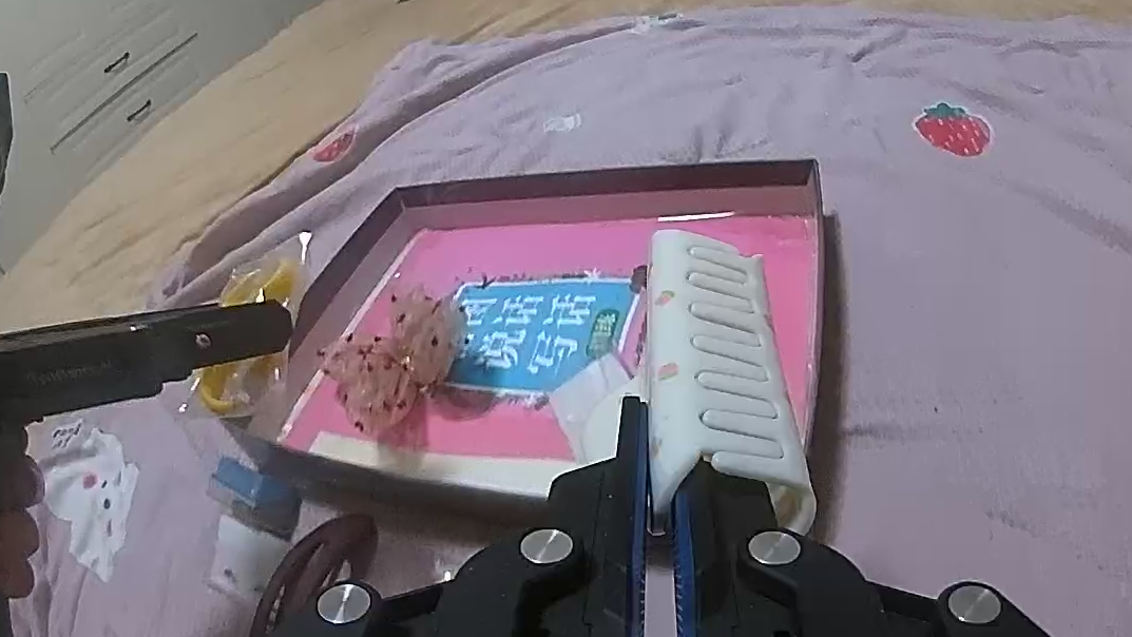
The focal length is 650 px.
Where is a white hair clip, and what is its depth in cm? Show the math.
Position in the image: (726, 358)
Edges: (640, 392), (783, 377)
Apparent span = √((783 − 640)² + (392 − 377)²) = 144 px
Real span ≈ 2.8 cm
Depth = focal length × real span ÷ apparent span = 650 × 2.8 ÷ 144 = 12.6 cm
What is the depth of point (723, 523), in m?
0.088
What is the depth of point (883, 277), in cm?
33.2
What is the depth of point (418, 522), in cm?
27.1
